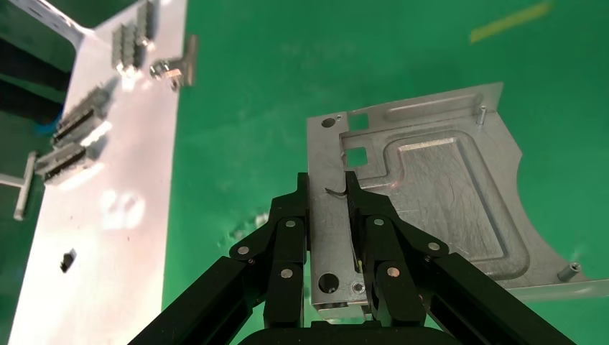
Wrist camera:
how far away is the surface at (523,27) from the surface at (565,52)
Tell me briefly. Roughly 1.4 inches in a straight line.
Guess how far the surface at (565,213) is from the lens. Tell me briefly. 7.4 inches or so.
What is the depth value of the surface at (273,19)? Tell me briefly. Estimated at 13.6 inches.
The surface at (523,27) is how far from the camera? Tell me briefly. It's about 9.1 inches away.
